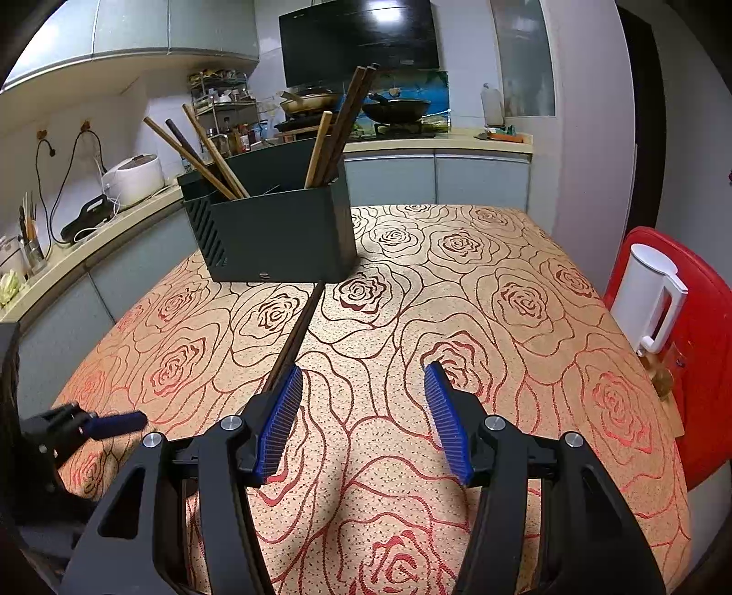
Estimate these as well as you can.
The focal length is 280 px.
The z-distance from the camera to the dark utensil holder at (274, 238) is 31 centimeters.
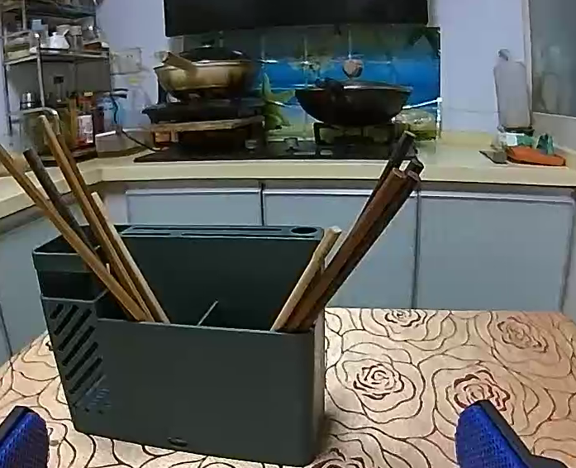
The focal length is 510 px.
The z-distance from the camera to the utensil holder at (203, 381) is 34 centimeters.
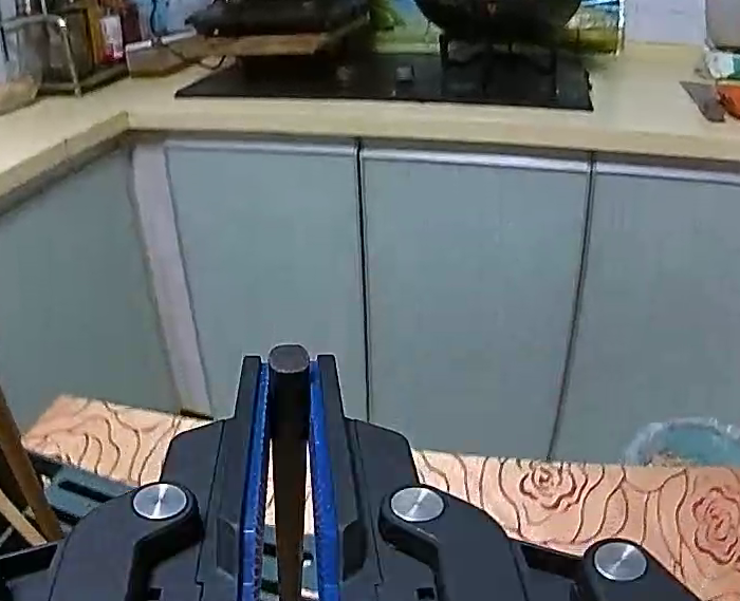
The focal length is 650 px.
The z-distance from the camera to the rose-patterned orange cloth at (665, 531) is 42 centimeters.
